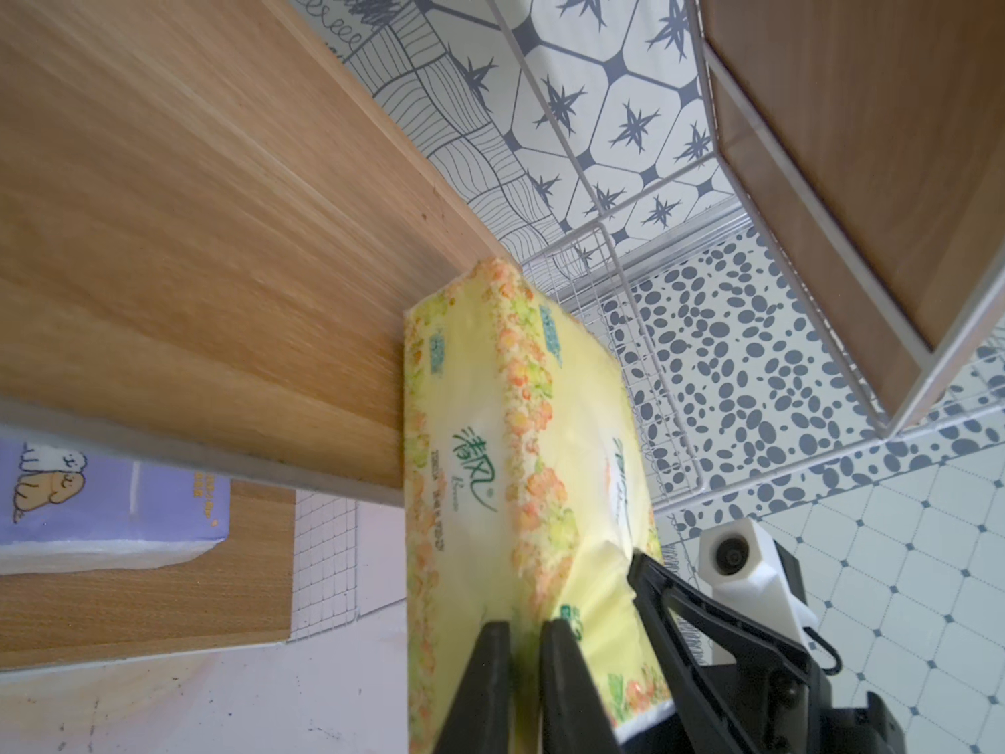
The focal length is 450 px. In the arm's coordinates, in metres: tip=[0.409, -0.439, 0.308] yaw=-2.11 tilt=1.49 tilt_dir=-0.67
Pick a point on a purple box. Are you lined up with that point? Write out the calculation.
Purple box: pixel (45, 508)
Spot straight below the gripper: (438, 675)
Offset right in the picture ≈ -0.062 m
Offset up in the picture ≈ 0.084 m
Picture right, in the arm's axes = (cos(yaw), sin(yaw)) = (cos(-2.11), sin(-2.11)) = (-0.513, -0.858)
Picture up, in the arm's axes = (-sin(yaw), cos(yaw)) = (0.858, -0.513)
Move = offset right * picture right + offset up * picture up = -0.062 * (-0.513, -0.858) + 0.084 * (0.858, -0.513) = (0.104, 0.010) m
New position = tip + move = (0.409, -0.439) + (0.104, 0.010) = (0.513, -0.429) m
Length of the move = sqrt(0.104^2 + 0.010^2) = 0.104 m
Lined up (within 0.02 m)? 0.104 >= 0.02, so no
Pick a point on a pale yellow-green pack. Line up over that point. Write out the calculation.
Pale yellow-green pack: pixel (527, 494)
Spot straight below the gripper: (438, 675)
Offset right in the picture ≈ -0.015 m (as if seen from straight overhead; perspective puts the point's pixel right of the landing spot)
Offset up in the picture ≈ 0.023 m
Picture right, in the arm's axes = (cos(yaw), sin(yaw)) = (cos(-2.11), sin(-2.11)) = (-0.513, -0.858)
Picture up, in the arm's axes = (-sin(yaw), cos(yaw)) = (0.858, -0.513)
Move = offset right * picture right + offset up * picture up = -0.015 * (-0.513, -0.858) + 0.023 * (0.858, -0.513) = (0.027, 0.001) m
New position = tip + move = (0.409, -0.439) + (0.027, 0.001) = (0.436, -0.438) m
Length of the move = sqrt(0.027^2 + 0.001^2) = 0.027 m
Already lined up (within 0.02 m)? 0.027 >= 0.02, so no
